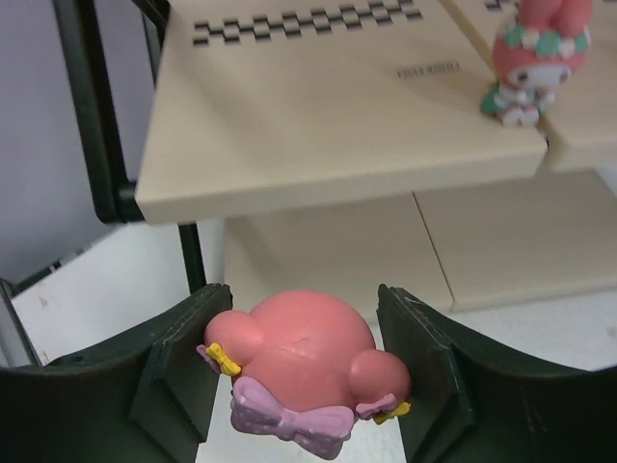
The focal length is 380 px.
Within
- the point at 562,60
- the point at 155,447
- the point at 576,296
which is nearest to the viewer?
the point at 155,447

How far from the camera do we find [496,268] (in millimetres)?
390

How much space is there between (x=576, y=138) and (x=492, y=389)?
0.201 meters

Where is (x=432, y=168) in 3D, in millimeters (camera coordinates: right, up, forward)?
(68, 34, 206)

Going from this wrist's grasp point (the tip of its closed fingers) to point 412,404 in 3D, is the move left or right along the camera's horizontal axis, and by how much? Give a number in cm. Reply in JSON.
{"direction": "right", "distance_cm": 3.2}

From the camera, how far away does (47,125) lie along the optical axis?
0.398 meters

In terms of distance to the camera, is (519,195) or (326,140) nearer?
(326,140)

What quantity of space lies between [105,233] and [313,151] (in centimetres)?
39.2

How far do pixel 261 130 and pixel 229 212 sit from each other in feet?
0.182

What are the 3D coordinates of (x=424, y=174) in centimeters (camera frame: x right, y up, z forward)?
(6.5, 3.1, 20.8)

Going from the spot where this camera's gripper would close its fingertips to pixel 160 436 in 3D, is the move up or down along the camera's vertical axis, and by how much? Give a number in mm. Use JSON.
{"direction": "down", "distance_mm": 25}

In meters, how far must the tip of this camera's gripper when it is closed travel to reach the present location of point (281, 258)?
0.264

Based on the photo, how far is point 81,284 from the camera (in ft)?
1.430

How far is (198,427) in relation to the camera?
107 millimetres

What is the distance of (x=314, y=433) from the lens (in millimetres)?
90

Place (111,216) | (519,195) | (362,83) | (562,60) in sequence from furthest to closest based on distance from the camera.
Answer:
(519,195)
(362,83)
(111,216)
(562,60)

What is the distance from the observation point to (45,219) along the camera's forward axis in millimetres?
459

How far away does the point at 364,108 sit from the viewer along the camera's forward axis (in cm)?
23.5

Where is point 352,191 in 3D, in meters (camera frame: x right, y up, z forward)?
(0.025, 0.021, 0.210)

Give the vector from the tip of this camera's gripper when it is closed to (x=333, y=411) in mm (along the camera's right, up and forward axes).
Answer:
(9, -26, -56)

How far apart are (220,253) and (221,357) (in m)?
0.359

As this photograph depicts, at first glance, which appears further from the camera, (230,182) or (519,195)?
(519,195)

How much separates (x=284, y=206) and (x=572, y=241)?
1.164 ft

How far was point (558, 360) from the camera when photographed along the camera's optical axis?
1.177 feet

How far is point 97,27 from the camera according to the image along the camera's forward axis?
208 mm

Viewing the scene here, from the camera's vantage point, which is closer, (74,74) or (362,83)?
(74,74)

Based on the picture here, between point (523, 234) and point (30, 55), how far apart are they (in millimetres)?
529
